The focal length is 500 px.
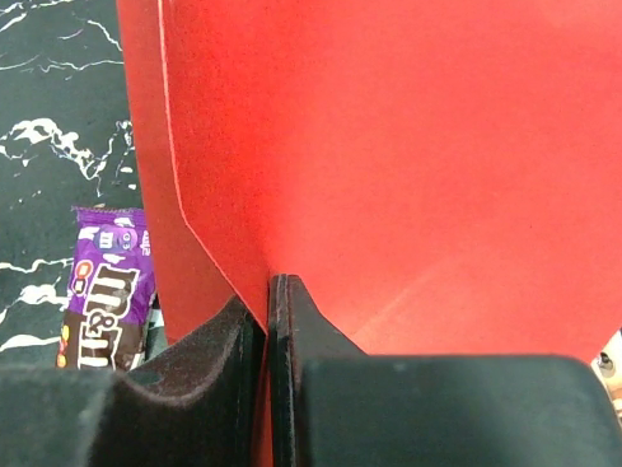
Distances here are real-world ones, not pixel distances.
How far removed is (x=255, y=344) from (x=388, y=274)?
8.9cm

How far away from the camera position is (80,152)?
1.033ft

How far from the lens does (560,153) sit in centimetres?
21.0

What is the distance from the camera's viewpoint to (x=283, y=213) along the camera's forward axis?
0.582 ft

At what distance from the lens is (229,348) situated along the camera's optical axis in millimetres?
88

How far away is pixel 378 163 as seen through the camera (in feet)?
0.639

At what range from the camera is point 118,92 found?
1.063 ft

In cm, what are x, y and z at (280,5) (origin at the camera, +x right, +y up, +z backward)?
(-1.2, 8.9, -19.3)

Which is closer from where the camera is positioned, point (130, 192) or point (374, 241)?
point (374, 241)

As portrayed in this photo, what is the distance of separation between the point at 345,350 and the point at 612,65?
0.207 meters

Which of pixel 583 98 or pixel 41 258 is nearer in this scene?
pixel 583 98

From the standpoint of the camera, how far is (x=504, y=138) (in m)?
0.209

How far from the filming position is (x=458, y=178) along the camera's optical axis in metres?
0.201

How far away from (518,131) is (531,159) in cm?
1.3

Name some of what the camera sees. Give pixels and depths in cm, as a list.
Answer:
- paper bag [422,107]: 20.5 cm

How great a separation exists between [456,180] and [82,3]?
0.948 feet

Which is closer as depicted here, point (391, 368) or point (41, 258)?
point (391, 368)

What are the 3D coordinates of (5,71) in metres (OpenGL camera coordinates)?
(-0.203, 0.108, -0.323)
